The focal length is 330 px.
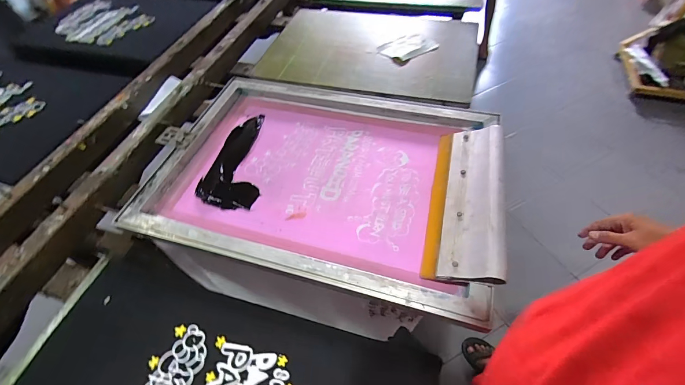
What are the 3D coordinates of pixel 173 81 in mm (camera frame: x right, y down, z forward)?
(-471, -308, 922)

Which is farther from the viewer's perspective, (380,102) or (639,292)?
(380,102)

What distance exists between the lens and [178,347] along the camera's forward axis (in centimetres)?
49.7

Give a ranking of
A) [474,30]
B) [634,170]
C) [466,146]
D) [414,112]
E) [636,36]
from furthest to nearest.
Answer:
[636,36] > [634,170] > [474,30] > [414,112] > [466,146]

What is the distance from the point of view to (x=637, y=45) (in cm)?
200.4

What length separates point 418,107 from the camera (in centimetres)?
75.6

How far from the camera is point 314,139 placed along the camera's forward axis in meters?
0.743

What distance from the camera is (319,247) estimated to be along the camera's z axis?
22.94 inches

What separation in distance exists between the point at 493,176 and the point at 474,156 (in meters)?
0.058

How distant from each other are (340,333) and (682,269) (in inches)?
15.35

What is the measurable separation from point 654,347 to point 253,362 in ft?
1.464

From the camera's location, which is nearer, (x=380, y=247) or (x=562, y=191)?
(x=380, y=247)

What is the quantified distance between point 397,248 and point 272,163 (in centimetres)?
32.2

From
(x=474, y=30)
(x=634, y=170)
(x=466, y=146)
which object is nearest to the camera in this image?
(x=466, y=146)

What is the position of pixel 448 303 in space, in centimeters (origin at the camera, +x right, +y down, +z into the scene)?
(15.5, 16.2, 48.5)

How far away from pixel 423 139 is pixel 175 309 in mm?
569

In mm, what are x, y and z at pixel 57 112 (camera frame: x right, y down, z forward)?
(-777, -218, 903)

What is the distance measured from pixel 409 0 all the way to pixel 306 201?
1449 millimetres

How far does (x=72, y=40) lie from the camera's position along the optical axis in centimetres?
110.3

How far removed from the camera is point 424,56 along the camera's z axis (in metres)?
0.910

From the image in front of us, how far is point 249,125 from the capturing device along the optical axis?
2.598 feet

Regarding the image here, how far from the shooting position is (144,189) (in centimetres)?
65.4
